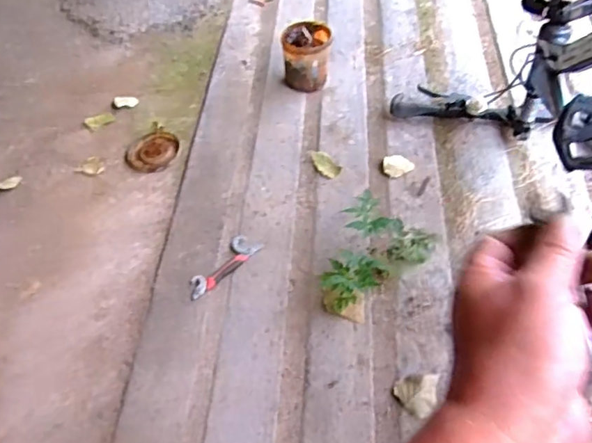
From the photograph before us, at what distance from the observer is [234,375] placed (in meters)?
0.879

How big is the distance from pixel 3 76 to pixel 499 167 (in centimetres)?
132.1

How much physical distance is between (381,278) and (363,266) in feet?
0.275

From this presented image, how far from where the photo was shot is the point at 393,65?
1.437 meters

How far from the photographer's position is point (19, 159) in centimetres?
125.1

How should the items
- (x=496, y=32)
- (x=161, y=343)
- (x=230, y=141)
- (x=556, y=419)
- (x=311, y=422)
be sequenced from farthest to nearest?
(x=496, y=32), (x=230, y=141), (x=161, y=343), (x=311, y=422), (x=556, y=419)

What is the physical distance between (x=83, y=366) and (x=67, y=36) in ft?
3.527

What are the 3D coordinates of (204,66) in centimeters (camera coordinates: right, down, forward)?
(-25.1, -42.1, 145.0)

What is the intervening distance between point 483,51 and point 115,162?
1008 millimetres

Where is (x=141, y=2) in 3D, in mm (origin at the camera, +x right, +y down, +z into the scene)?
(-477, -671, 1631)

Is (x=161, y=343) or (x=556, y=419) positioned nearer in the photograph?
(x=556, y=419)

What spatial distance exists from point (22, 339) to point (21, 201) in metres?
0.368

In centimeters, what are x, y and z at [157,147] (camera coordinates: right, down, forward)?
(-33.3, -17.7, 125.3)

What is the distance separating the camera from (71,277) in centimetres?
102.9

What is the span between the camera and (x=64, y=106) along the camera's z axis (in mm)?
1360

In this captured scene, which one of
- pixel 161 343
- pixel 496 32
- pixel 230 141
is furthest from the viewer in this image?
pixel 496 32

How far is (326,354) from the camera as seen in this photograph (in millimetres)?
896

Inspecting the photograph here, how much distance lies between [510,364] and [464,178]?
0.981 meters

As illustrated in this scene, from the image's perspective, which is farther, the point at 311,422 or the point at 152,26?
the point at 152,26

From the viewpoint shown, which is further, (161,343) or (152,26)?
(152,26)

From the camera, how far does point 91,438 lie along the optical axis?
0.818 metres

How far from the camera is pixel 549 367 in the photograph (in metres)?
0.244

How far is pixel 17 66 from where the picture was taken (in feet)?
4.863
